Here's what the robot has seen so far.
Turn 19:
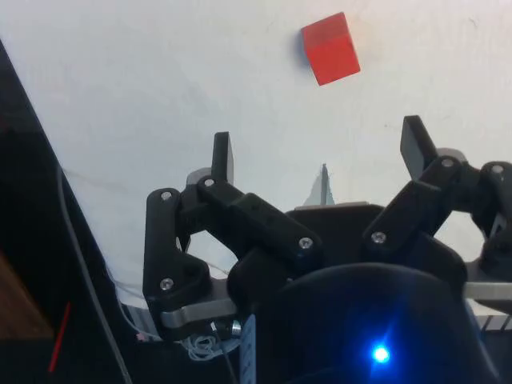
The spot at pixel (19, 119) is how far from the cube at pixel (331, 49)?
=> 130.5 cm
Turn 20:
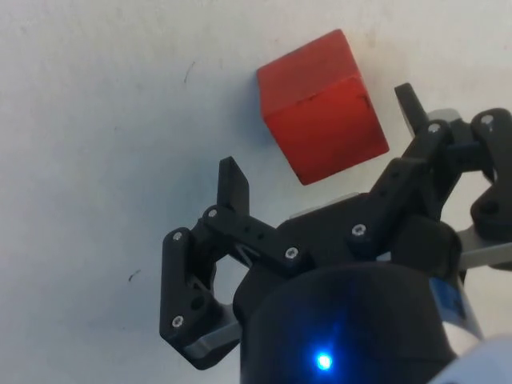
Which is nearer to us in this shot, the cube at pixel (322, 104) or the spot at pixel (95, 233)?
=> the cube at pixel (322, 104)
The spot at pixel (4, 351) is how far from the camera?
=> 42.7 cm
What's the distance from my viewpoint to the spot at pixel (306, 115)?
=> 22.6 cm
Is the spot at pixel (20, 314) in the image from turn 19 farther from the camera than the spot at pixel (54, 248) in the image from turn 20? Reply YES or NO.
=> YES
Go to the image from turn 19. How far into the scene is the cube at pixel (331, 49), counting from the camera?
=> 51.4 cm
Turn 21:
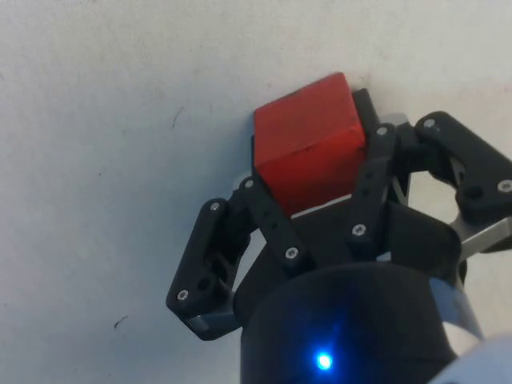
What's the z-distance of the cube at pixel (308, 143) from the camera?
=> 21.0 cm
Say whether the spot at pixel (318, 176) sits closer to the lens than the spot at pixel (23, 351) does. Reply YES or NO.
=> YES
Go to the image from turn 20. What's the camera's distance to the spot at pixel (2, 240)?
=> 34.0 cm
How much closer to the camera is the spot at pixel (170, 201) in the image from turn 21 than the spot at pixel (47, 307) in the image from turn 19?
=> 86.3 cm
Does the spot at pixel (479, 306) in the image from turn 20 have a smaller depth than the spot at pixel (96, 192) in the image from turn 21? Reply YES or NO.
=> NO
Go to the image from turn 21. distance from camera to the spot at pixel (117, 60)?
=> 23.1 cm
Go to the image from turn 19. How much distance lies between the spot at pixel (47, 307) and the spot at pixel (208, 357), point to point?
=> 40.2 cm
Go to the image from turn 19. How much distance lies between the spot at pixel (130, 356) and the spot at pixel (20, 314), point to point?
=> 25.2 cm
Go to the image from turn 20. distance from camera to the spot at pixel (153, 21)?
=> 24.6 cm
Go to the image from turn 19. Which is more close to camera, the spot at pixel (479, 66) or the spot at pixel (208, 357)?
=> the spot at pixel (479, 66)
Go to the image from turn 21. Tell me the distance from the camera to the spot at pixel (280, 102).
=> 24.4 cm
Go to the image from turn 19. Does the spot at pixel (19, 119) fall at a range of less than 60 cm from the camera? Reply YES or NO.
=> NO
